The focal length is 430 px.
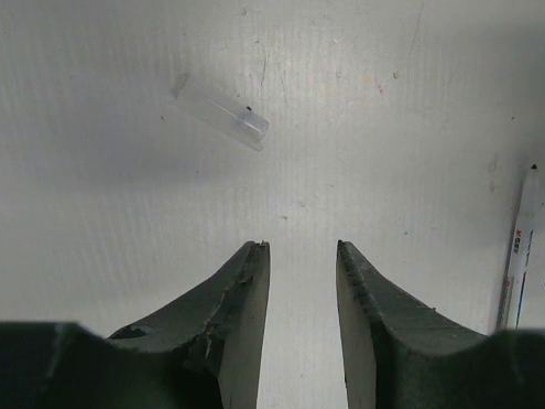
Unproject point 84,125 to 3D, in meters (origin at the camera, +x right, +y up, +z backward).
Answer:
(-0.079, 0.034, -0.186)

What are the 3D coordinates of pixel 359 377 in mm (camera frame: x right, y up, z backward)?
(17, -34, -84)

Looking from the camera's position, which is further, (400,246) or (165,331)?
(400,246)

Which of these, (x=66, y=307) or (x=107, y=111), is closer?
(x=107, y=111)

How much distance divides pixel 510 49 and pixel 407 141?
72mm

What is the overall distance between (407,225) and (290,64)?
110 millimetres

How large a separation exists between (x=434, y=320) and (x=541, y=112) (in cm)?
20.6

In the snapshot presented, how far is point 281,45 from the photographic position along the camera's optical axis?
19.1cm

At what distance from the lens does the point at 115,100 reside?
18.5cm

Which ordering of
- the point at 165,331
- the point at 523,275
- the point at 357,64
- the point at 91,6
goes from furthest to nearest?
the point at 523,275 → the point at 357,64 → the point at 91,6 → the point at 165,331

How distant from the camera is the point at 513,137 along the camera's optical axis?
9.14 inches

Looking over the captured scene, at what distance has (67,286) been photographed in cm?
20.9

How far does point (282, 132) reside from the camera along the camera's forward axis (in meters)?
0.20

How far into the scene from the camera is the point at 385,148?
8.60 inches

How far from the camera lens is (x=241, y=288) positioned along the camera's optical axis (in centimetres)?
10.0

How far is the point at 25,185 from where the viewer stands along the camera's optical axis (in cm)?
18.9

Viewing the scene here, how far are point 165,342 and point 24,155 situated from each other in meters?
0.15

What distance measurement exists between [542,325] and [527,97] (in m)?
0.16

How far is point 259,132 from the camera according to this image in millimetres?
198

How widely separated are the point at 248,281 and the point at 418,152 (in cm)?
15.2

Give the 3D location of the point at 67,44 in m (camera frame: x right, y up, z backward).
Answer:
(-0.081, 0.063, -0.175)

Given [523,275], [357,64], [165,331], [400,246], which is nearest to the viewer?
[165,331]

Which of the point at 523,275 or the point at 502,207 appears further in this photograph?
the point at 523,275
